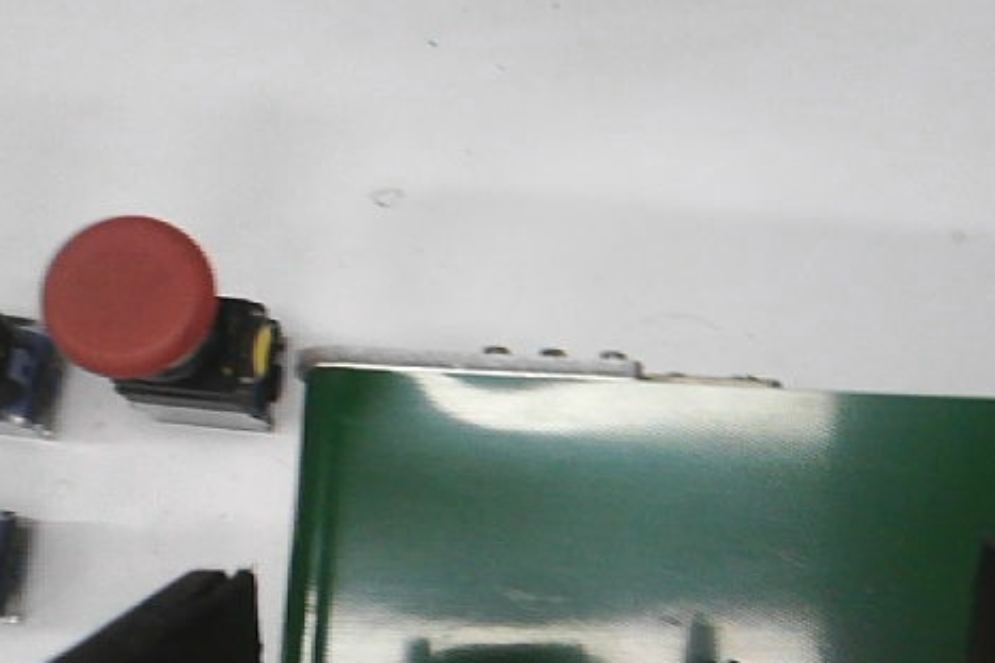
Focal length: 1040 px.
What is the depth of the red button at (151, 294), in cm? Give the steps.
Physical size ~ 3.7 cm
Endpoints: (43, 308), (214, 286)
Size in pixels = sqrt((214 - 43)**2 + (308 - 286)**2) = 172 px
Distance = focal length * physical size / size in pixels = 1040 * 3.7 / 172 = 22.4 cm
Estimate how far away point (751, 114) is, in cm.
34.2
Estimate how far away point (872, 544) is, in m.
0.236
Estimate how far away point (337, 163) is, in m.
0.328
